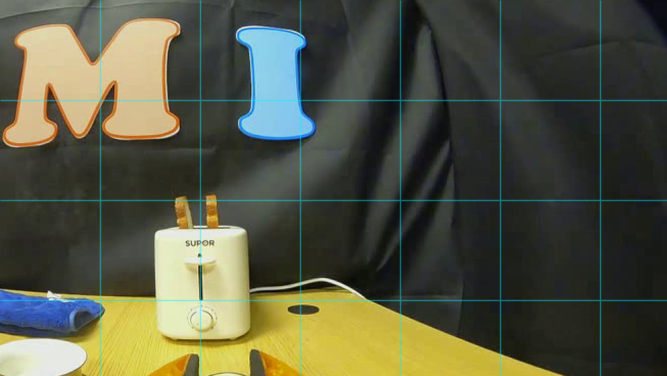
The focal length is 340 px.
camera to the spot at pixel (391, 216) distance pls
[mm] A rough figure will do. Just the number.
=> 726
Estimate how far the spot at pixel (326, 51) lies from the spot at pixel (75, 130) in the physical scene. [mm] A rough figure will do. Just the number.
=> 623
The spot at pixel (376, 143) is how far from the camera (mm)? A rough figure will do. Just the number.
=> 743
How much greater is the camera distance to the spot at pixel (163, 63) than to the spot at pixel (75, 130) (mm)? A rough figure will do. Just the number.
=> 91
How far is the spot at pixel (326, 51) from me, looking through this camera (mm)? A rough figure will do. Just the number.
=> 773
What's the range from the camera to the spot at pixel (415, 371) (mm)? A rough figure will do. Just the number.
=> 310
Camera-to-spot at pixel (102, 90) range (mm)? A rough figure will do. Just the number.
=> 534
